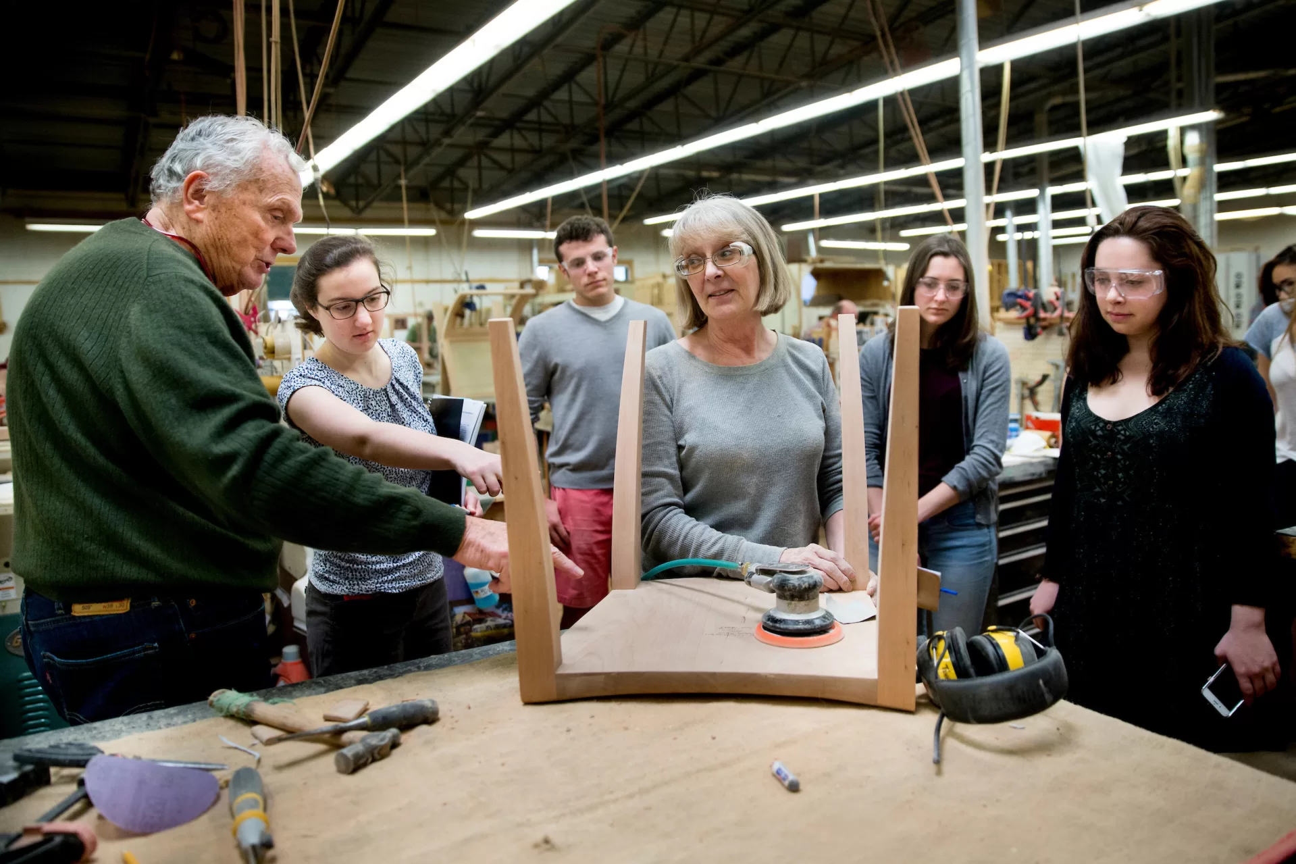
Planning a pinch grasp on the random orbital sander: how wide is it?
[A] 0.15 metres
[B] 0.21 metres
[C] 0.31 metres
A
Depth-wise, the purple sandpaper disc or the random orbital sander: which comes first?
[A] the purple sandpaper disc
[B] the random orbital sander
A
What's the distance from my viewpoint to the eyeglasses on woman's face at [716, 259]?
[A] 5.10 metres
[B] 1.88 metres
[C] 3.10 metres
B
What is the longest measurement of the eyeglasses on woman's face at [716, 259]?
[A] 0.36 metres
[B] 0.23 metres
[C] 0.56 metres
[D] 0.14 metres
D
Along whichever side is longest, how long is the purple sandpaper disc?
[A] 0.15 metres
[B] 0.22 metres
A
